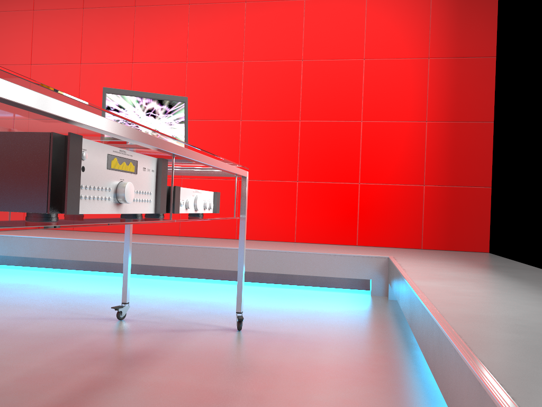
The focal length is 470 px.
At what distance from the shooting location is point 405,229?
145 inches

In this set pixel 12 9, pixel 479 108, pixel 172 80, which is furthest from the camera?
pixel 12 9

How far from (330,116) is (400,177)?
0.74 metres

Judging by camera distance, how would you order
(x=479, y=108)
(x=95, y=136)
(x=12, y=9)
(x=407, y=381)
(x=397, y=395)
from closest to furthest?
(x=95, y=136)
(x=397, y=395)
(x=407, y=381)
(x=479, y=108)
(x=12, y=9)

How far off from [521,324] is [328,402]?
1.78ft

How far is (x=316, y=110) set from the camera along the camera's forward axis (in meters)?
3.83

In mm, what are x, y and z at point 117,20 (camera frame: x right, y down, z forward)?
(-1363, -1621, 4160)

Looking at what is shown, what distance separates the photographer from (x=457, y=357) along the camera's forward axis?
0.96m

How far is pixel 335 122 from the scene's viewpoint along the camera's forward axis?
3.81 metres

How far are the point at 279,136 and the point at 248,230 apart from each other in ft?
2.69

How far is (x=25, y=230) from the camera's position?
3962 mm

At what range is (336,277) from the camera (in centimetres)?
319

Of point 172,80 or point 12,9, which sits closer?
point 172,80

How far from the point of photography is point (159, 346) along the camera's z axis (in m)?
1.72

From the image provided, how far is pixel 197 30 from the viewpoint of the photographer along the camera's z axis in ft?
13.2

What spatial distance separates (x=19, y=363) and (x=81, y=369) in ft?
0.69

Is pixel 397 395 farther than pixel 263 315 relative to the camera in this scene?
No

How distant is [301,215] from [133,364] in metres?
2.46

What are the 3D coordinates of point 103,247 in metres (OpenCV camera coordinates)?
(-1.17, 0.31, 3.28)

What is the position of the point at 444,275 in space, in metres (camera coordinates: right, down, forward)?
(0.78, 0.33, 2.12)

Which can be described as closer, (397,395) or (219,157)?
(397,395)

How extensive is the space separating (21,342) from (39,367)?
0.31 metres

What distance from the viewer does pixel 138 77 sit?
13.5ft
